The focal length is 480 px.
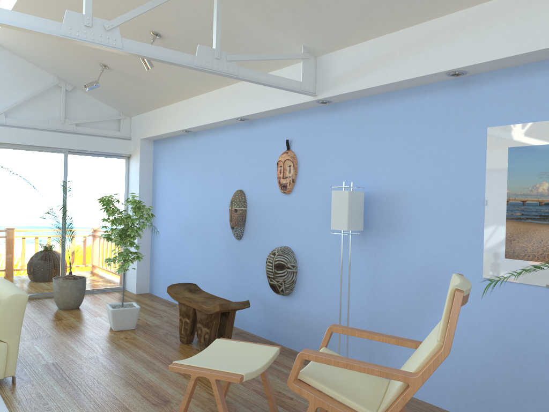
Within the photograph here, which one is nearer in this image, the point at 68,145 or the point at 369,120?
the point at 369,120

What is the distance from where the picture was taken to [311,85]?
153 inches

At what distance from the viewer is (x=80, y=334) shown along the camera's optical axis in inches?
184

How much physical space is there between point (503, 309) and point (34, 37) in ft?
17.8

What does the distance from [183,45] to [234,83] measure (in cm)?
65

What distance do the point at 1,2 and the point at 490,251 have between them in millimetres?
5652

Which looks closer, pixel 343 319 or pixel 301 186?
pixel 343 319

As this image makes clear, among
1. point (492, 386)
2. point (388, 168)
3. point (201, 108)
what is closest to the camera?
point (492, 386)

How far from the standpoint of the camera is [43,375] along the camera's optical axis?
3.55 meters

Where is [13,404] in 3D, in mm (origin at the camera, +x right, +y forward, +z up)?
(-1675, 3053, -1272)

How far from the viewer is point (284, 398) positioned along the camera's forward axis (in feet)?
10.7

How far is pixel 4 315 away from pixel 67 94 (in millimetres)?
4036

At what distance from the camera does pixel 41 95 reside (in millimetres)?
6290

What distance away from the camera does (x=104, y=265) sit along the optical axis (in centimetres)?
688

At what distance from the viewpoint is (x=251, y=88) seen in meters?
4.64

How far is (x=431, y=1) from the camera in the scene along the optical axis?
2.92 metres

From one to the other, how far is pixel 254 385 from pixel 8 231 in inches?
168

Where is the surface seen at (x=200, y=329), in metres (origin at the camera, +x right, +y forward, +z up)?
(-0.66, 4.24, -1.10)

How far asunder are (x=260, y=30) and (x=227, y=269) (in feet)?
8.50

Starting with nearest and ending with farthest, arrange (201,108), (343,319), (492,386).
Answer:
(492,386)
(343,319)
(201,108)

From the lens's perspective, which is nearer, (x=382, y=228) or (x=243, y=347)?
(x=243, y=347)

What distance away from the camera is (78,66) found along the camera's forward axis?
577cm

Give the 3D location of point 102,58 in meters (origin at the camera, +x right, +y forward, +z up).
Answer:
(-1.92, 5.31, 1.65)
